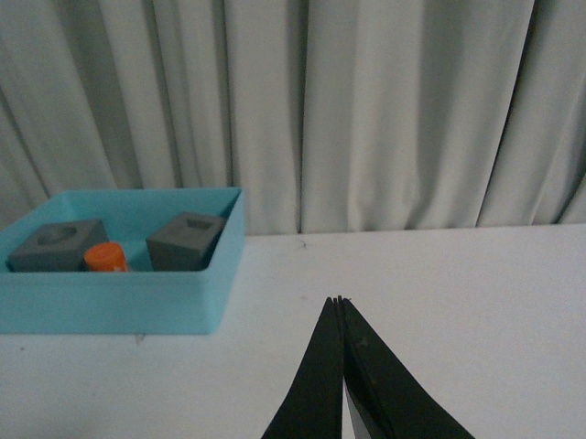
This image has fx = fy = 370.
[request] distance camera point 453,356
Reply in plain English.
[reply] 0.428 m.
[request] distance camera point 204,364
Reply in plain English.
[reply] 0.426 m.
[request] distance camera point 262,313
Reply in plain English.
[reply] 0.498 m.
